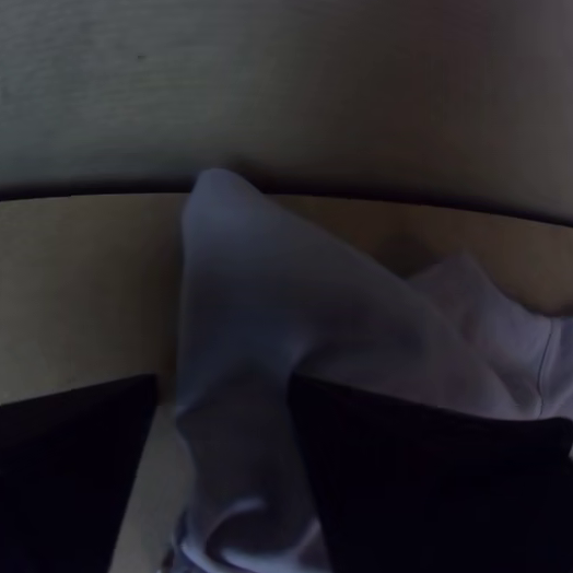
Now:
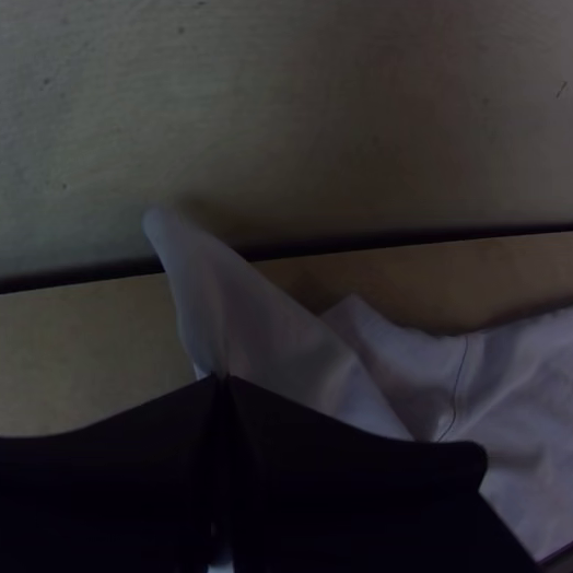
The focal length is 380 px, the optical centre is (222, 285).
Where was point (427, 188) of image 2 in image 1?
[527, 147]
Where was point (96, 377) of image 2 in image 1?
[142, 305]
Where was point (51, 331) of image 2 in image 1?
[82, 237]
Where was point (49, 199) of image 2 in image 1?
[114, 53]
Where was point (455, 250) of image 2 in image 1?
[534, 223]
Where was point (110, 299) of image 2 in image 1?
[170, 202]
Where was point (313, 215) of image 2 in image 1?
[417, 147]
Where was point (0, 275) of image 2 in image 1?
[18, 165]
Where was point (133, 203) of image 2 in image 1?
[225, 79]
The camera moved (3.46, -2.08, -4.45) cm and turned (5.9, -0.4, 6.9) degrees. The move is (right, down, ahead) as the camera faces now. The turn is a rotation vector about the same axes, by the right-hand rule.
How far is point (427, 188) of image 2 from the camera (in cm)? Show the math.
Same point in image 1: (527, 147)
Lens distortion: too large to triangulate
Depth ≈ 19.3 cm
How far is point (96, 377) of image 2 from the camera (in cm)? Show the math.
Same point in image 1: (142, 305)
Lens distortion: too large to triangulate
Depth ≈ 16.6 cm
